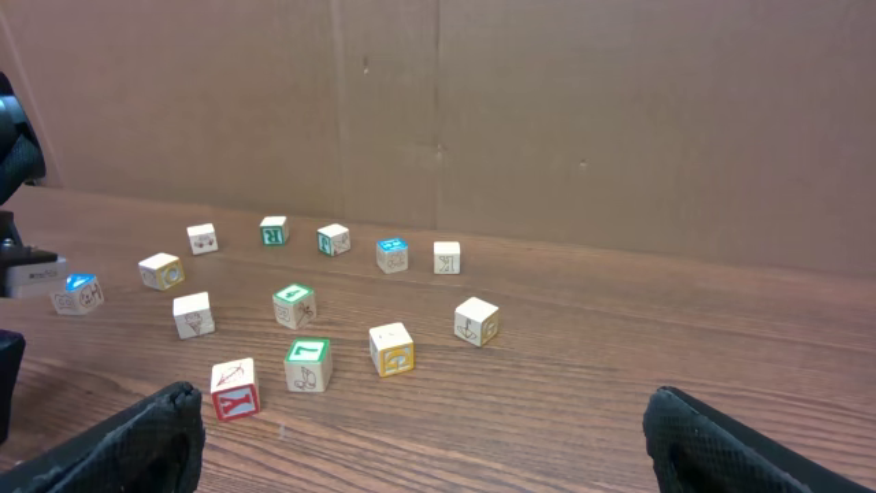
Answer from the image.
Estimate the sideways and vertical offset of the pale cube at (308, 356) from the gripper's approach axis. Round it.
You'd move 4 inches to the left and 6 inches down.
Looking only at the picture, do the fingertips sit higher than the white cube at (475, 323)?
No.
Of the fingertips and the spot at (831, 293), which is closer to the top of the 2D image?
The spot at (831, 293) is nearer the top of the 2D image than the fingertips.
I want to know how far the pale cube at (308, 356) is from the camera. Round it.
14 inches.
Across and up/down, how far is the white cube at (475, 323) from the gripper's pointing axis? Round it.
1 inch to the right, 6 inches down.
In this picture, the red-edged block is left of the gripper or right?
Left.
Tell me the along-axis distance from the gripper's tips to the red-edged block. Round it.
7 inches.
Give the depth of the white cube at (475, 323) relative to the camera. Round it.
16 inches.
